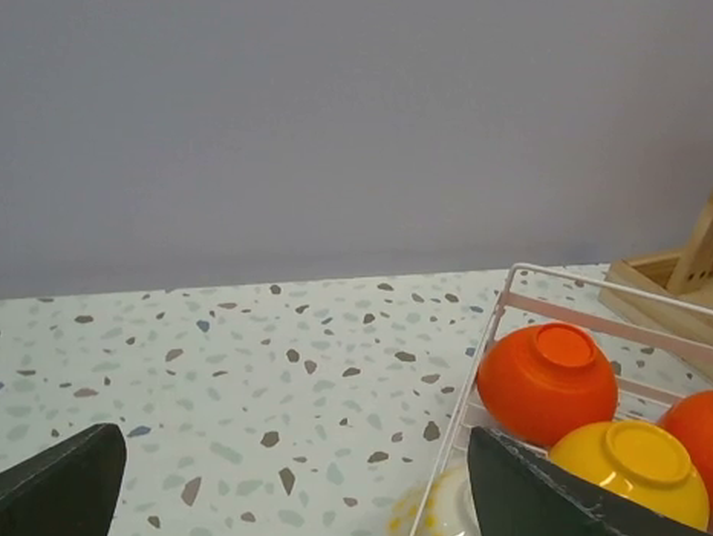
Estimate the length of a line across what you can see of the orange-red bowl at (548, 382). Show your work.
True size ≈ 9.6 cm
Edges: (487, 408), (603, 357)
Size in pixels = sqrt((603 - 487)^2 + (408 - 357)^2) = 127 px
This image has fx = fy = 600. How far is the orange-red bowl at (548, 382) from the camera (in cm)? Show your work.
Depth = focal length * true size / size in pixels = 600 * 9.6 / 127 = 45.4 cm
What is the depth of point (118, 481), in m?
0.15
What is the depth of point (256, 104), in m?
0.60
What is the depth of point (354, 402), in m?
0.54
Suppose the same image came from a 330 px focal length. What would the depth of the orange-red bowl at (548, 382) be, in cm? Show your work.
Depth = focal length * true size / size in pixels = 330 * 9.6 / 127 = 24.9 cm
